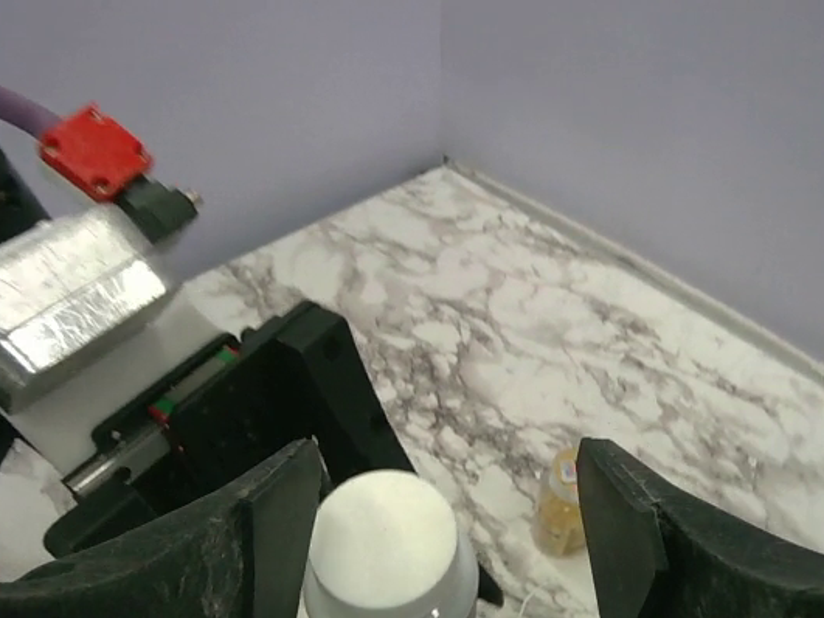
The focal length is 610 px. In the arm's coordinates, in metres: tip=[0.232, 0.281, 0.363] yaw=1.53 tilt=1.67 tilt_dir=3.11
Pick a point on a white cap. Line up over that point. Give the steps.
White cap: at (385, 536)
Going straight down, the gripper lands at: (446, 503)
Gap right in the picture: about -0.016 m
Gap up in the picture: about -0.010 m
Picture right, in the arm's axes = (cos(yaw), sin(yaw)) = (cos(1.53), sin(1.53)) = (0.041, 0.999)
Picture up, in the arm's axes = (-sin(yaw), cos(yaw)) = (-0.999, 0.041)
Move = gap right * picture right + gap up * picture up = -0.016 * (0.041, 0.999) + (-0.010) * (-0.999, 0.041) = (0.009, -0.016) m
New position = tip + move = (0.232, 0.281) + (0.009, -0.016) = (0.241, 0.265) m
Distance to move = sqrt(0.009^2 + (-0.016)^2) = 0.018 m
Lined up before moving (within 0.02 m)? 0.018 < 0.02, so yes
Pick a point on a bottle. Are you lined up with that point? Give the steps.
Bottle: at (391, 575)
Going straight down, the gripper lands at: (446, 503)
Gap right in the picture: about -0.013 m
Gap up in the picture: about -0.020 m
Picture right, in the arm's axes = (cos(yaw), sin(yaw)) = (cos(1.53), sin(1.53)) = (0.041, 0.999)
Picture up, in the arm's axes = (-sin(yaw), cos(yaw)) = (-0.999, 0.041)
Move = gap right * picture right + gap up * picture up = -0.013 * (0.041, 0.999) + (-0.020) * (-0.999, 0.041) = (0.019, -0.014) m
New position = tip + move = (0.232, 0.281) + (0.019, -0.014) = (0.251, 0.267) m
Distance to move = sqrt(0.019^2 + (-0.014)^2) = 0.024 m
Lined up (within 0.02 m)? 0.024 >= 0.02, so no
